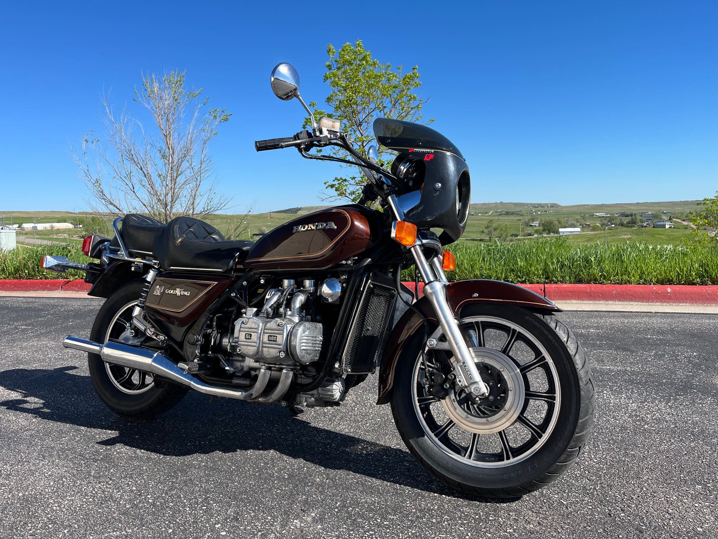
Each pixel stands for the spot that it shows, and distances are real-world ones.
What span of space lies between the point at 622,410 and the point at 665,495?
1198 millimetres

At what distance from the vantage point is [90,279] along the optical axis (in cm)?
392

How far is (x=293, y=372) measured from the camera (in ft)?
9.49

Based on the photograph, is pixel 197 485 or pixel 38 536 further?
pixel 197 485

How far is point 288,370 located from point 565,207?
212ft

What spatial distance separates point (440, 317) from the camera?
2580mm

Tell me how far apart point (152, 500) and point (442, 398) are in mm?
1440

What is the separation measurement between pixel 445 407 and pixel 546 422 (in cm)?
46

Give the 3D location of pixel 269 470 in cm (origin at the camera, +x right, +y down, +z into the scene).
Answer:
(-47, 104, 286)

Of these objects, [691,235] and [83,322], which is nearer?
[83,322]

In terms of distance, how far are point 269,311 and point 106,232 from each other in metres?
12.0

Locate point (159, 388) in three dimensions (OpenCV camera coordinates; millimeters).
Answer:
(-1275, 761, 3525)

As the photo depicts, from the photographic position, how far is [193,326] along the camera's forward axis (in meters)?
3.32

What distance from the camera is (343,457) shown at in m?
3.00

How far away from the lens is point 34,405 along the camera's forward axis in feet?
12.9

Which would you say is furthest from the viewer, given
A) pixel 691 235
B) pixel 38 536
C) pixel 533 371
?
pixel 691 235

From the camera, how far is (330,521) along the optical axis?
7.73 ft

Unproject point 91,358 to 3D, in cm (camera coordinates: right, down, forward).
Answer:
(-185, 61, 380)

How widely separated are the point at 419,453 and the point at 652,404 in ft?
6.75

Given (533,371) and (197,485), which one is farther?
(533,371)

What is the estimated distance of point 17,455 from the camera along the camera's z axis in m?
3.08

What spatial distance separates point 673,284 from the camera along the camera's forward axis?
8367 millimetres

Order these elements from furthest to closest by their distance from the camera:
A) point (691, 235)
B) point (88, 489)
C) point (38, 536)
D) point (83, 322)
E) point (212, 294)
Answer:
point (691, 235), point (83, 322), point (212, 294), point (88, 489), point (38, 536)
